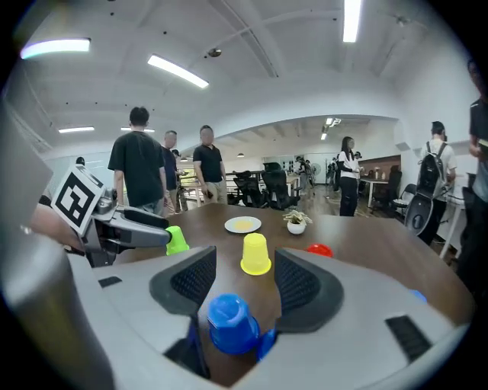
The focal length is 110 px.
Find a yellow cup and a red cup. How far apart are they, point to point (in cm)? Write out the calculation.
Yellow cup: at (255, 263), depth: about 23.3 cm
Red cup: at (321, 250), depth: about 18.0 cm
Offset across the image: about 13.1 cm
Depth offset = 23.3 - 18.0 = 5.3 cm
Straight-line distance = sqrt(offset across the image^2 + depth offset^2) = sqrt(13.1^2 + 5.3^2) = 14.1 cm
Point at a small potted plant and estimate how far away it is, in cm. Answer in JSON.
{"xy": [297, 219], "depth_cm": 36.7}
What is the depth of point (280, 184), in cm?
182.8
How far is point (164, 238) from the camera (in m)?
0.149
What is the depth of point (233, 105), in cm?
276.9
